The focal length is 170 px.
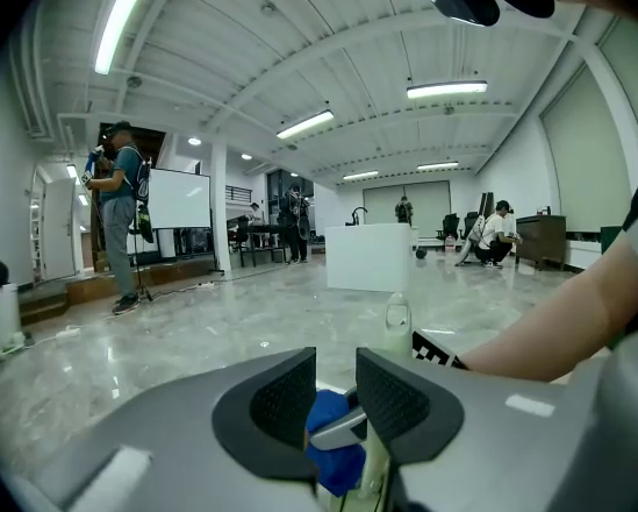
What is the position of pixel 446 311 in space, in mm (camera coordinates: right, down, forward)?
(753, 325, 848)

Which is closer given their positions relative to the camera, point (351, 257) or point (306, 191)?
point (351, 257)

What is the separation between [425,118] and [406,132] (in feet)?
3.04

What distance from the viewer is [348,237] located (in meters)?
1.47

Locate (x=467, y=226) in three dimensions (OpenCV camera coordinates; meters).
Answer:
(4.034, -0.871, 3.799)

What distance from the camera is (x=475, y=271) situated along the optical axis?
5.492 feet

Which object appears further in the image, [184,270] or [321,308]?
[184,270]

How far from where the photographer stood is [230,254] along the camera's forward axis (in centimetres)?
349.0

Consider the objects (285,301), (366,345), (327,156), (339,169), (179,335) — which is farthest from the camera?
(339,169)

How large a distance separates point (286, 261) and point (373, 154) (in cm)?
379.6

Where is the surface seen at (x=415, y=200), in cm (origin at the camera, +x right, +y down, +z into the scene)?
(354.6, -210.8, 581.3)

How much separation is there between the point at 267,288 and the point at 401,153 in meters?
4.96

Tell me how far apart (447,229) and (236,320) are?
5781 millimetres

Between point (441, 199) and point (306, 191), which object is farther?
point (306, 191)

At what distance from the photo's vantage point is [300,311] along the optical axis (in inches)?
43.89

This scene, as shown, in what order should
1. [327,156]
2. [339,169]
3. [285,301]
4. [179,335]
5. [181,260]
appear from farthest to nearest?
[339,169] > [327,156] > [181,260] > [285,301] > [179,335]

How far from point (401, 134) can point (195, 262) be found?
16.249 ft

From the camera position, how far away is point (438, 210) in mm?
5473

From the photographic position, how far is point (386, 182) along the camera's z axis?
6177 mm

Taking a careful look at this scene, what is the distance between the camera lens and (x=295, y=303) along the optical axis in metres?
1.27

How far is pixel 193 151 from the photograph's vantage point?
6.03m

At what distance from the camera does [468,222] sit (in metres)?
3.79

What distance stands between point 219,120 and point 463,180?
287.34 inches
